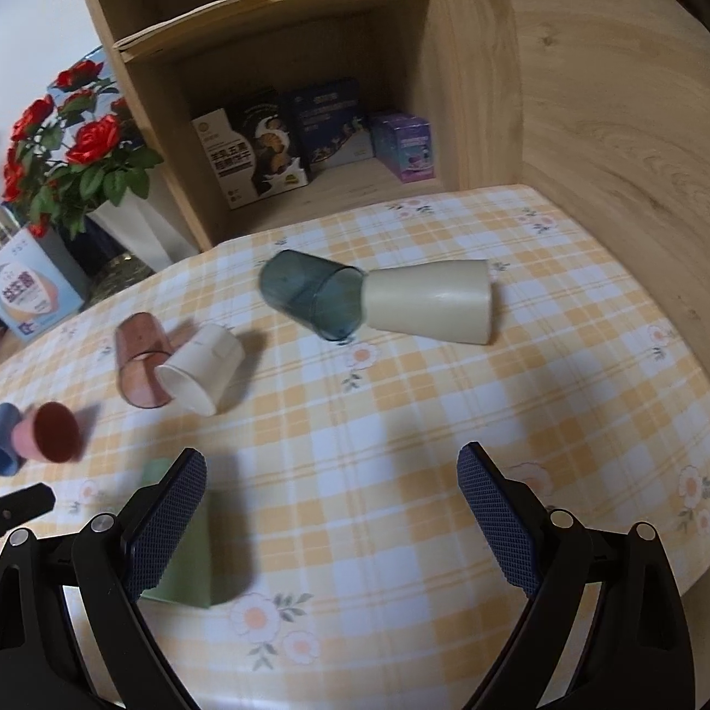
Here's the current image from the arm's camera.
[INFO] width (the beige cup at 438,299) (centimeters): 6
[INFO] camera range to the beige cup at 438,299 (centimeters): 25
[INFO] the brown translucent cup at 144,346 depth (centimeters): 28
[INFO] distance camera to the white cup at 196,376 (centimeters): 26
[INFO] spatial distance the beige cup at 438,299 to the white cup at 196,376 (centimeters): 20
